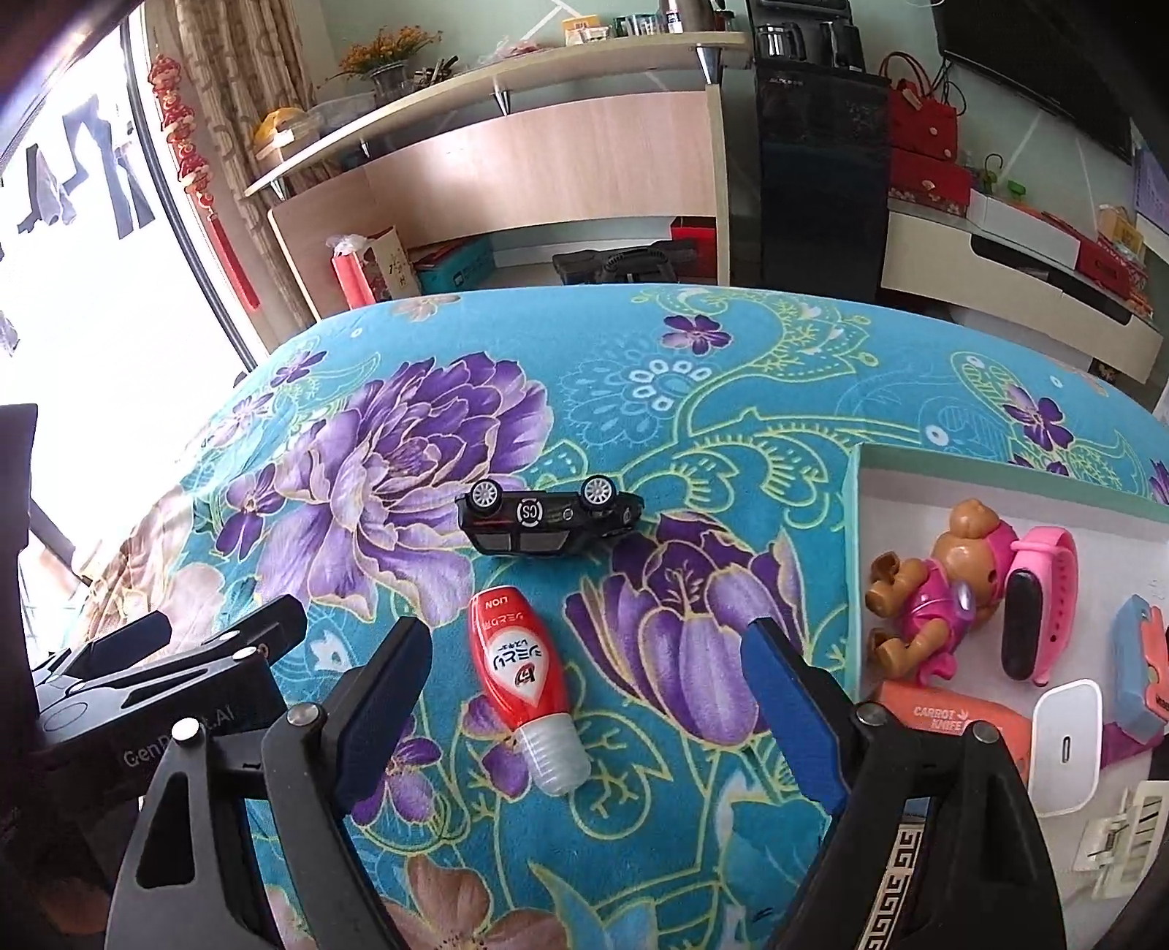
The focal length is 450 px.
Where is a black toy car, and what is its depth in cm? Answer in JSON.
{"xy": [501, 522], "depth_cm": 16.6}
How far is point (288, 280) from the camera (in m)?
1.07
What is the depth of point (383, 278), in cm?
112.6
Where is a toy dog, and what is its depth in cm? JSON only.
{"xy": [947, 595], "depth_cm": 10.8}
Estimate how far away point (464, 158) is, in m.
1.07
